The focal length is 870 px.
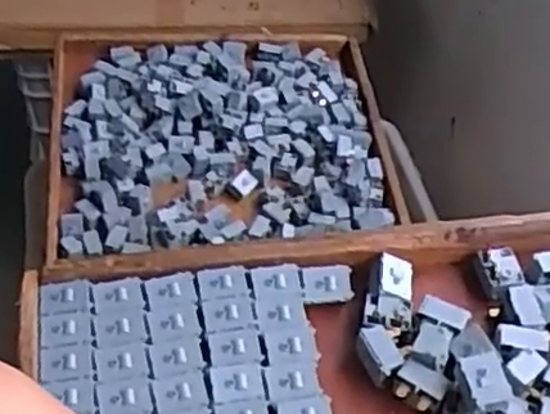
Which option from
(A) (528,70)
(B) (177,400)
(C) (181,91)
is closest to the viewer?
(B) (177,400)

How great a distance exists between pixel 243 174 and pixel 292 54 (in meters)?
0.236

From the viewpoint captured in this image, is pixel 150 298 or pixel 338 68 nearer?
pixel 150 298

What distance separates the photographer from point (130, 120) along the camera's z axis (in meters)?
1.070

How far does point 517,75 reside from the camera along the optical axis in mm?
1465

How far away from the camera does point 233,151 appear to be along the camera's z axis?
3.510 ft

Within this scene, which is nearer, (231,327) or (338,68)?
(231,327)

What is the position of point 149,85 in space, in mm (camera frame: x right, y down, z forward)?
(-160, -155, 1108)

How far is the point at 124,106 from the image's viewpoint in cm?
108.5

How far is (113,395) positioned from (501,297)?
256 millimetres

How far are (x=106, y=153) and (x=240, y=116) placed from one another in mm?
181

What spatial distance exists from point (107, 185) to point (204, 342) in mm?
513

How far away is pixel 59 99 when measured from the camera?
3.584 ft

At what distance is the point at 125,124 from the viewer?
106.5 centimetres

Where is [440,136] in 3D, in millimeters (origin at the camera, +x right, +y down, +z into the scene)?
(303, -128, 1600)

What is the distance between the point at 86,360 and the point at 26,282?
0.068m

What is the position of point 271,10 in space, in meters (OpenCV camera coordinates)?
(-0.006, -0.338, 1.507)

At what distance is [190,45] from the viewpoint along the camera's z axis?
118.4cm

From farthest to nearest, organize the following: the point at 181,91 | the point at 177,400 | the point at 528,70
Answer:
1. the point at 528,70
2. the point at 181,91
3. the point at 177,400

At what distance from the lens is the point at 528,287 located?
0.563m

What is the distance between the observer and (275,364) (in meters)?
0.509

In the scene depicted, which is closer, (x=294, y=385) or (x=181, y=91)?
(x=294, y=385)

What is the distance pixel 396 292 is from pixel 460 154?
106.0 cm
